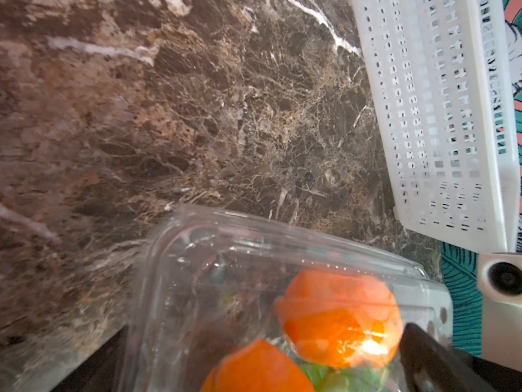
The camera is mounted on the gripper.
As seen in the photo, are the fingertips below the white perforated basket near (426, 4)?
Yes.
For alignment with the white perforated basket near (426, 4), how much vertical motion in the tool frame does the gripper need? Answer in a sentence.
Offset is 11.6 centimeters up.
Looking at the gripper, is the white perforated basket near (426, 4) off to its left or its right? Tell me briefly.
Right, as far as I can tell.
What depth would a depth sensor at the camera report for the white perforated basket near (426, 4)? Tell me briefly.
Looks like 22.0 centimeters.
